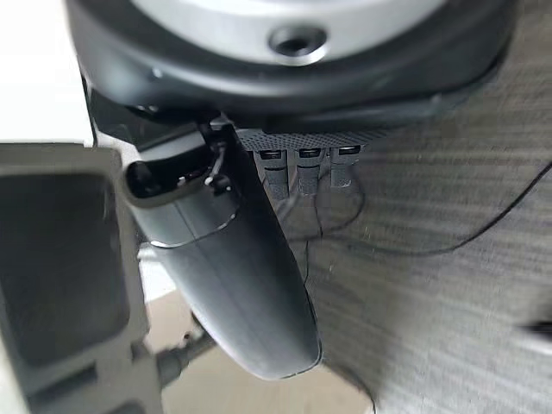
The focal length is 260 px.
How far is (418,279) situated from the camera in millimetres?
663

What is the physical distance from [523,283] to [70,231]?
753 mm

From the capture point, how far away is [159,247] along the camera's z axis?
6.7 centimetres

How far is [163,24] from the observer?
0.134 feet

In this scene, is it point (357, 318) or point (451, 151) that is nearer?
point (451, 151)

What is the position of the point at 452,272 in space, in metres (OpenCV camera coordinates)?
(0.414, 0.133, 0.607)

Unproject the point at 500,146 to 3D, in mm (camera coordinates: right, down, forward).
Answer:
(439, -136, 504)

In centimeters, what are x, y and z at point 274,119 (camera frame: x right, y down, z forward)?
(0.0, -2.3, 6.3)

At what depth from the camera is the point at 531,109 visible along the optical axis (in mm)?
462

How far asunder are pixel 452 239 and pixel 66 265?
27.36 inches

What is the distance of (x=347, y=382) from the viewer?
2.810 ft

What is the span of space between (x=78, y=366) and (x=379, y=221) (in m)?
0.676

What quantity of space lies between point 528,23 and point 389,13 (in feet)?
2.164

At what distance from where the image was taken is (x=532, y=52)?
0.445 m

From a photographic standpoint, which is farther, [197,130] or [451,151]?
[451,151]

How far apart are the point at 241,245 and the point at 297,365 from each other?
0.056 m

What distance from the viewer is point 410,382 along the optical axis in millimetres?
732

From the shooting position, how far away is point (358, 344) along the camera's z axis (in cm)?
84.2

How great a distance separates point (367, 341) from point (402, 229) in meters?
0.383

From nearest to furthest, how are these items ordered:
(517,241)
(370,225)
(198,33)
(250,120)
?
(198,33) < (250,120) < (517,241) < (370,225)

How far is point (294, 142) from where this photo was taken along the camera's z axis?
0.256ft

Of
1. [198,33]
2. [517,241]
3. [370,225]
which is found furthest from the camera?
[370,225]

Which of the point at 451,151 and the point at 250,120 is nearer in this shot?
the point at 250,120
